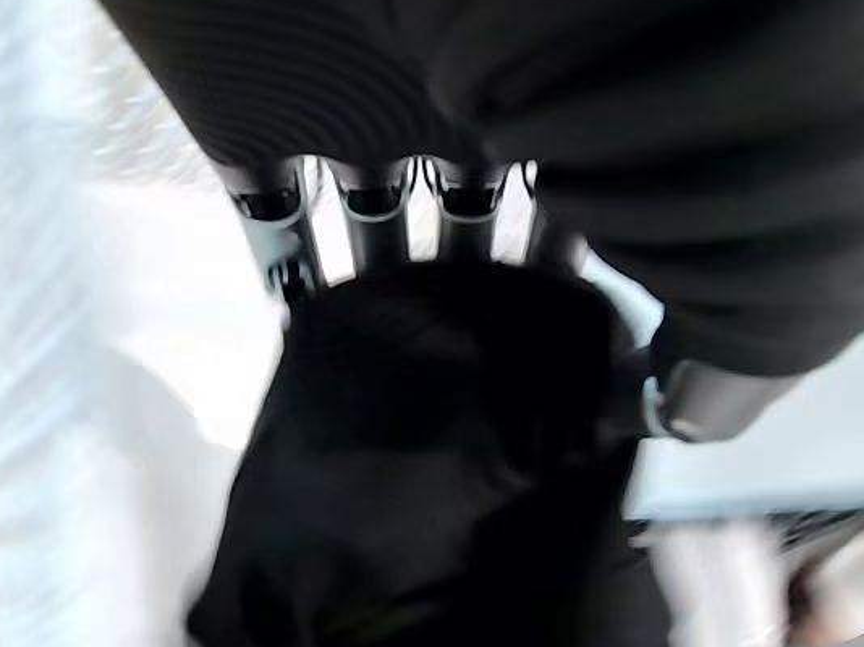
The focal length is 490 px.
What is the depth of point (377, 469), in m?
0.102
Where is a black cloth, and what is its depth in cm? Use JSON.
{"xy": [427, 566], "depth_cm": 9.9}
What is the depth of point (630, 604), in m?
0.108
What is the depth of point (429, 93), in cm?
6.4
